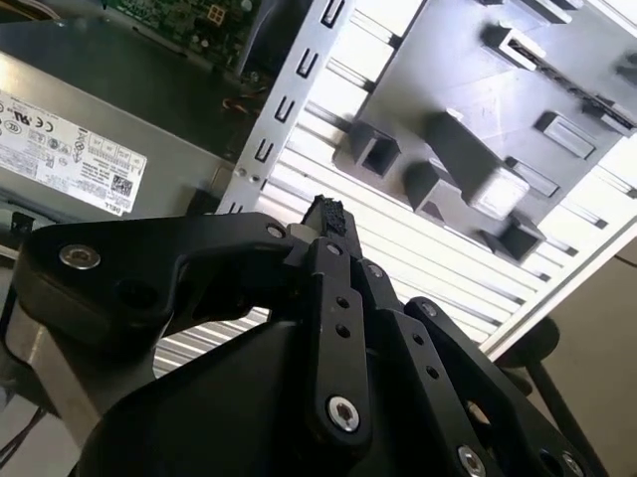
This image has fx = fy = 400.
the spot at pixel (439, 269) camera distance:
435 millimetres.
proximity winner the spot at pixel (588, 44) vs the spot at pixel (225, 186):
The spot at pixel (225, 186).
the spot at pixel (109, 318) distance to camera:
63 millimetres.
